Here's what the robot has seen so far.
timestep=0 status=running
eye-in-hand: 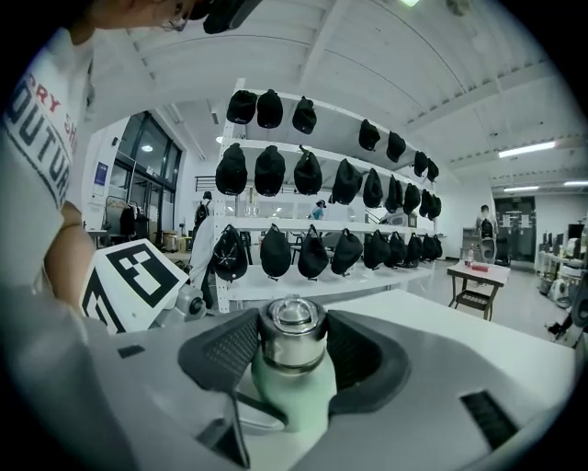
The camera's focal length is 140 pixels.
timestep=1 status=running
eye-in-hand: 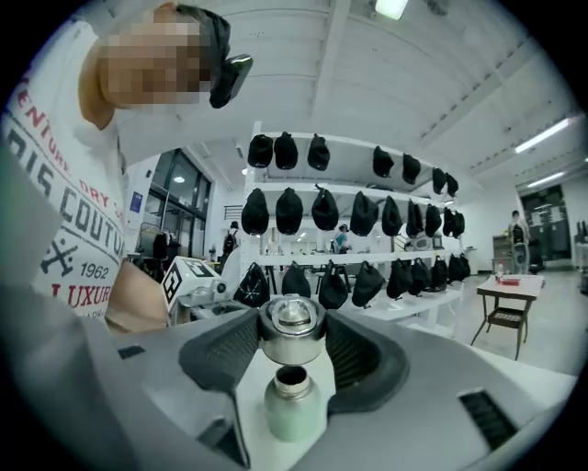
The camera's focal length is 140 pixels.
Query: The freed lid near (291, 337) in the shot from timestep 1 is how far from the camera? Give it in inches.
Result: 3.6 in
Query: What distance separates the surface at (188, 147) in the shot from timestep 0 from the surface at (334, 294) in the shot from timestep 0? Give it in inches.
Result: 279.6 in
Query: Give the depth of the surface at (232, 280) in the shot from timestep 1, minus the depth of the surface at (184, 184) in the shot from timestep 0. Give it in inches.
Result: -138.4 in
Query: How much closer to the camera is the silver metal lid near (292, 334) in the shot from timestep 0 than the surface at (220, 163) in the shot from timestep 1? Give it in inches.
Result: 181.2 in
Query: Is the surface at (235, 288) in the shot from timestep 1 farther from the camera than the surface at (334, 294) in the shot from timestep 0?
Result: yep
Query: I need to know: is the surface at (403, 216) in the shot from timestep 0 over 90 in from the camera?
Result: nope
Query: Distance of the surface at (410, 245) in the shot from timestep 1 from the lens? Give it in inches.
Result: 49.8 in
